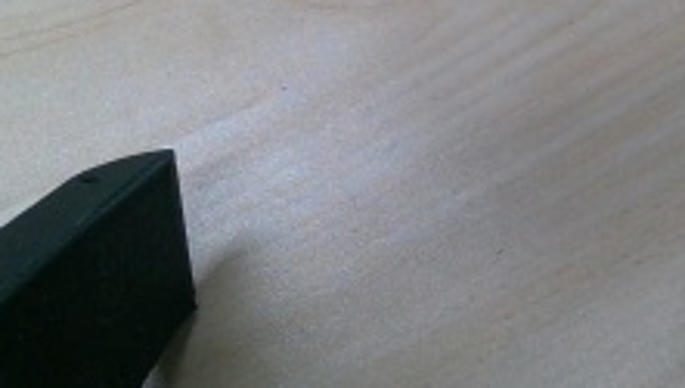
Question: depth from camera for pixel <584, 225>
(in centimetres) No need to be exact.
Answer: 7 cm, roughly.

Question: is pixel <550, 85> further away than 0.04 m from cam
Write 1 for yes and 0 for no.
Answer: 1

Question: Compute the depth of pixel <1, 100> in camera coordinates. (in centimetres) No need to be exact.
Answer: I'd estimate 9 cm.

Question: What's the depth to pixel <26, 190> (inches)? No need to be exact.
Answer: The camera is 3 in from pixel <26, 190>.

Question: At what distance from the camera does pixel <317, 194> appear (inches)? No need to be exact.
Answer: Close to 3 in.

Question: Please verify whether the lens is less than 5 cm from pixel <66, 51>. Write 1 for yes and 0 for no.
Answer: 0

